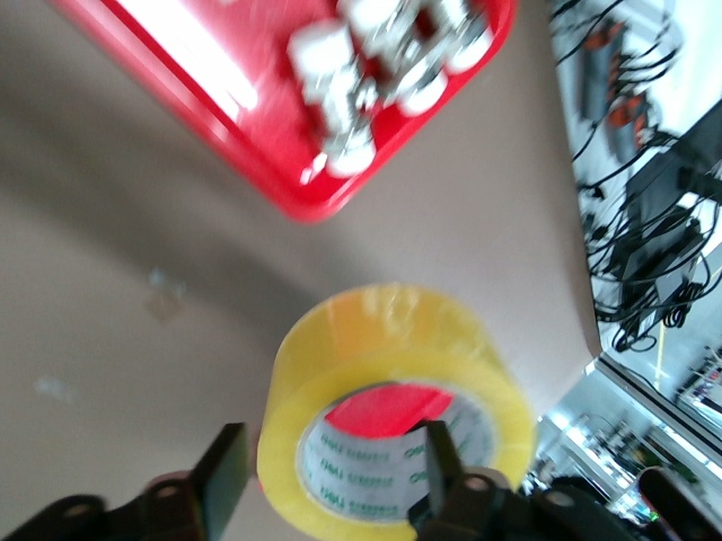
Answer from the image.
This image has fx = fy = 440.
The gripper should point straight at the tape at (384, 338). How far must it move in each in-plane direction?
0.7 in right and 1.5 in up to line up with the tape.
